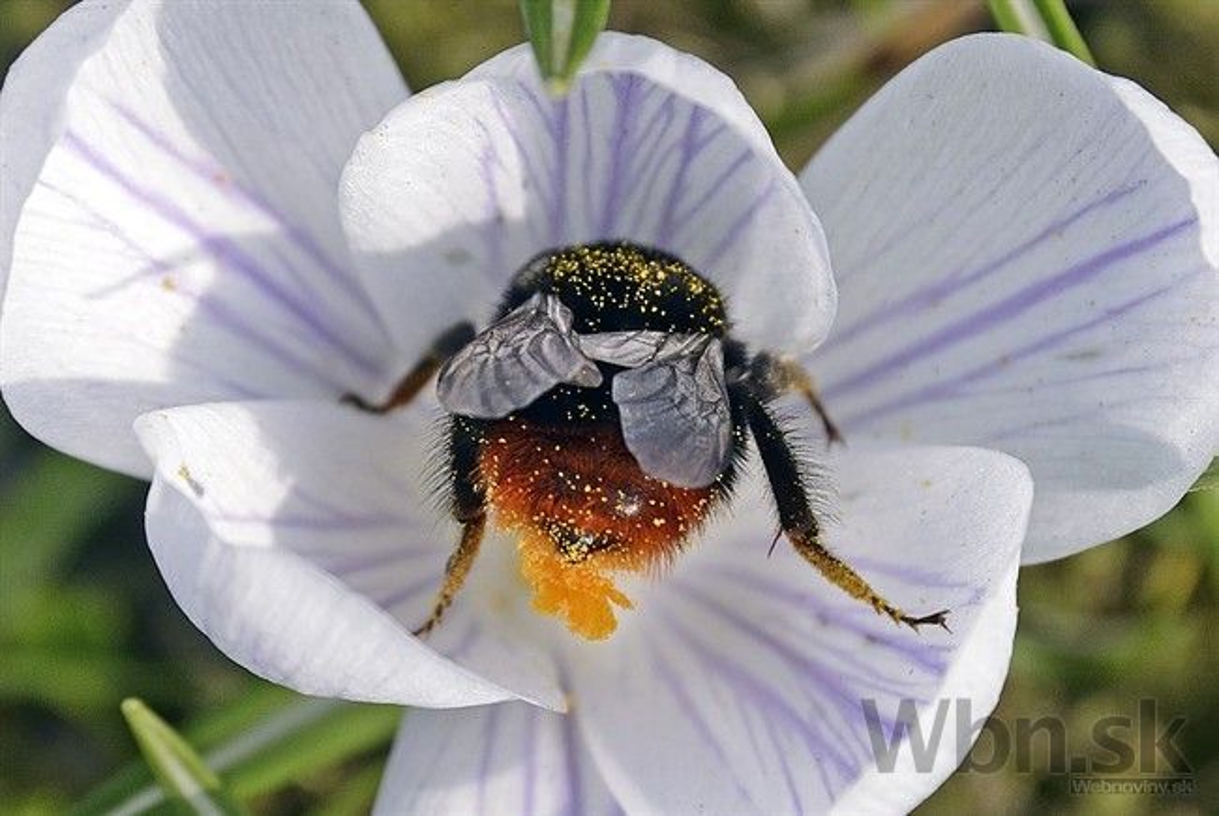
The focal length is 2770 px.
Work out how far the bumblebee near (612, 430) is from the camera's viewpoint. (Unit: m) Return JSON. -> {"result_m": 0.093}
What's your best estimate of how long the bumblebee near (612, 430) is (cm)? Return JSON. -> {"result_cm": 2.0}
